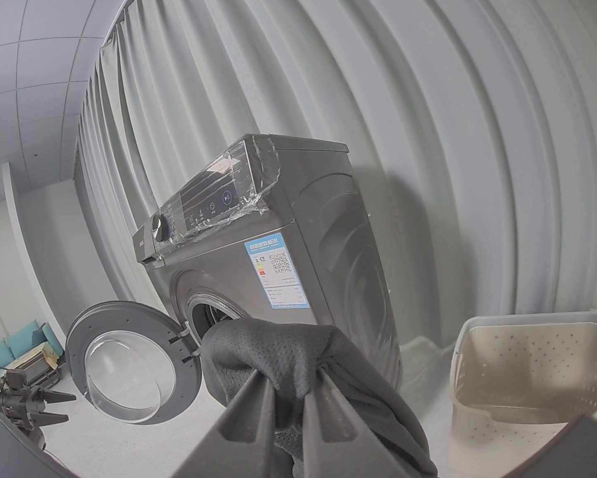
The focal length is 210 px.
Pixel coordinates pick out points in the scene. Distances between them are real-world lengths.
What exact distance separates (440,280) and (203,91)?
1.347m

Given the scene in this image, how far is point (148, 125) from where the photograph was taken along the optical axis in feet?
3.571

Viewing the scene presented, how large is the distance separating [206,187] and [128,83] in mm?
1717

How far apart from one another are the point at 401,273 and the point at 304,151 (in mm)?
610

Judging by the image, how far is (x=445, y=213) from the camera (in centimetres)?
61.6

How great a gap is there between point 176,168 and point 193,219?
100.1cm

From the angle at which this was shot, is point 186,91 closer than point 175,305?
No

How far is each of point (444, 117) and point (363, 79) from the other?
278 millimetres

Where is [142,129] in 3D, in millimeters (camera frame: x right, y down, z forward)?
(-1042, -759, 1134)

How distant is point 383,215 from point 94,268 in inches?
175.73

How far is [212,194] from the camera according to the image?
297mm

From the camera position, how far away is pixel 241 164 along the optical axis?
0.257 meters

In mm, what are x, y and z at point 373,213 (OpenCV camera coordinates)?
(257, -89, 707)

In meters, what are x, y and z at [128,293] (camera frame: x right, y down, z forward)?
(-1.886, 0.594, 1.907)

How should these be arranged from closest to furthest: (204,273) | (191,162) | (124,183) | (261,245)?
1. (261,245)
2. (204,273)
3. (191,162)
4. (124,183)

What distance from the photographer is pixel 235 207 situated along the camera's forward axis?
10.71 inches

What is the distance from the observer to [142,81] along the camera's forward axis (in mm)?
1011

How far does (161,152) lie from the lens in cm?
111.1

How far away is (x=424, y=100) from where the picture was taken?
0.563 metres

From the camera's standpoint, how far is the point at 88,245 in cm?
275.2

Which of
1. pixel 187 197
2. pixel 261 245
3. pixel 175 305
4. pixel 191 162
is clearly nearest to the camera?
pixel 261 245

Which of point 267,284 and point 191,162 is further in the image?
point 191,162
